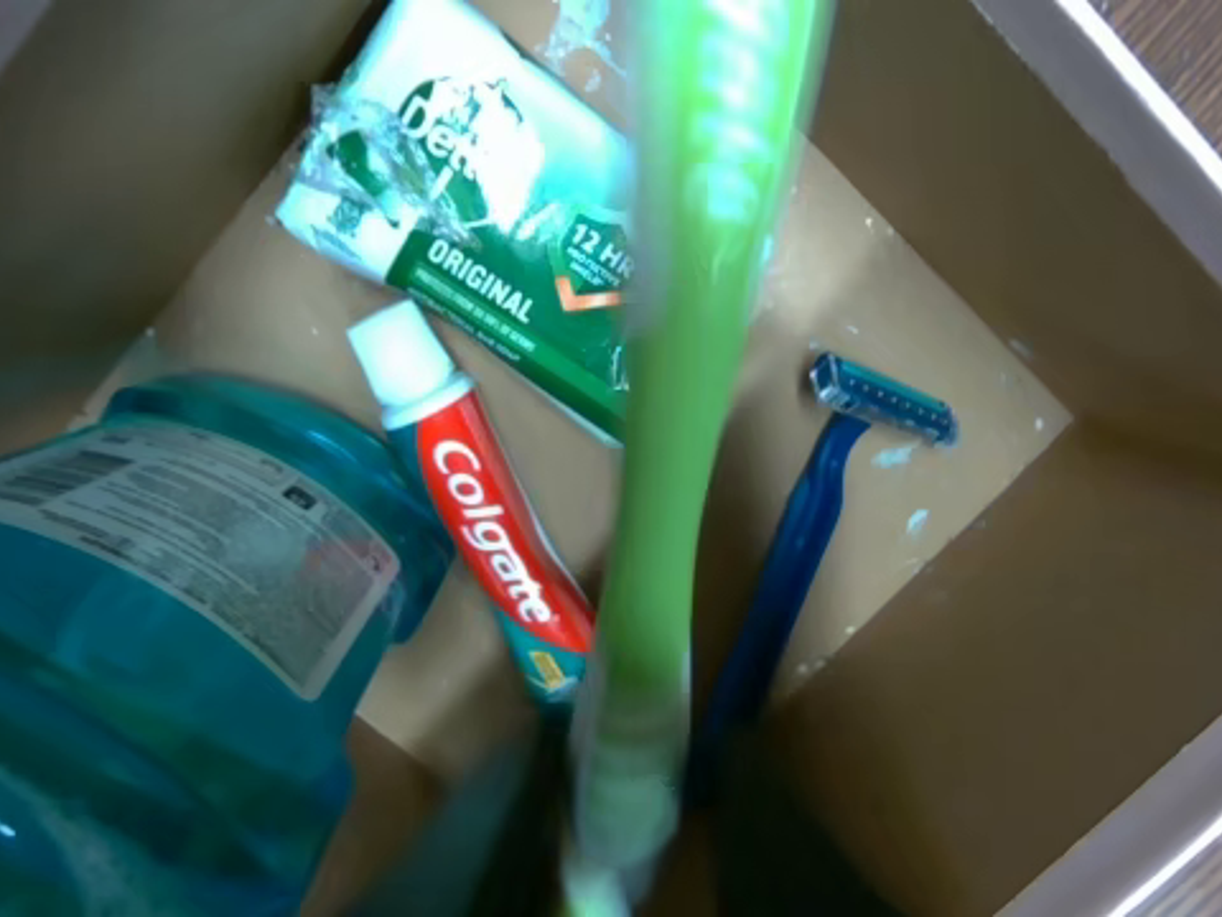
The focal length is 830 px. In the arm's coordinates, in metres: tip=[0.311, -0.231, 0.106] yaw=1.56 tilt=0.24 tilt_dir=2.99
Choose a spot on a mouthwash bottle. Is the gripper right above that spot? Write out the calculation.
Mouthwash bottle: at (108, 612)
Going straight down, the gripper lands at: (610, 501)
Offset right in the image ≈ -0.060 m
Offset up in the image ≈ 0.014 m, after correcting for the viewing angle (in raw pixels, the point is below the landing spot)
Image right, in the arm's axes = (cos(yaw), sin(yaw)) = (cos(1.56), sin(1.56)) = (0.011, 1.000)
Image up, in the arm's axes = (-sin(yaw), cos(yaw)) = (-1.000, 0.011)
Move = offset right × image right + offset up × image up = -0.060 × (0.011, 1.000) + 0.014 × (-1.000, 0.011) = (-0.015, -0.060) m
Target = tip + move = (0.311, -0.231) + (-0.015, -0.060) = (0.296, -0.291) m
Distance to move = √((-0.015)² + (-0.060)²) = 0.062 m
Lined up (within 0.02 m)? 0.062 ≥ 0.02, so no
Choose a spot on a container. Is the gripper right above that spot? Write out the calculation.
Container: at (1126, 584)
Going straight down, the gripper lands at: (610, 501)
Offset right in the image ≈ 0.099 m
Offset up in the image ≈ -0.003 m
Image right, in the arm's axes = (cos(yaw), sin(yaw)) = (cos(1.56), sin(1.56)) = (0.011, 1.000)
Image up, in the arm's axes = (-sin(yaw), cos(yaw)) = (-1.000, 0.011)
Move = offset right × image right + offset up × image up = 0.099 × (0.011, 1.000) + (-0.003) × (-1.000, 0.011) = (0.004, 0.099) m
Target = tip + move = (0.311, -0.231) + (0.004, 0.099) = (0.315, -0.132) m
Distance to move = √(0.004² + 0.099²) = 0.099 m
Lined up (within 0.02 m)? 0.099 ≥ 0.02, so no
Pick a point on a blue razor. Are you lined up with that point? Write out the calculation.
Blue razor: at (866, 398)
Going straight down, the gripper lands at: (610, 501)
Offset right in the image ≈ 0.060 m
Offset up in the image ≈ 0.027 m
Image right, in the arm's axes = (cos(yaw), sin(yaw)) = (cos(1.56), sin(1.56)) = (0.011, 1.000)
Image up, in the arm's axes = (-sin(yaw), cos(yaw)) = (-1.000, 0.011)
Move = offset right × image right + offset up × image up = 0.060 × (0.011, 1.000) + 0.027 × (-1.000, 0.011) = (-0.026, 0.060) m
Target = tip + move = (0.311, -0.231) + (-0.026, 0.060) = (0.285, -0.171) m
Distance to move = √((-0.026)² + 0.060²) = 0.065 m
Lined up (within 0.02 m)? 0.065 ≥ 0.02, so no
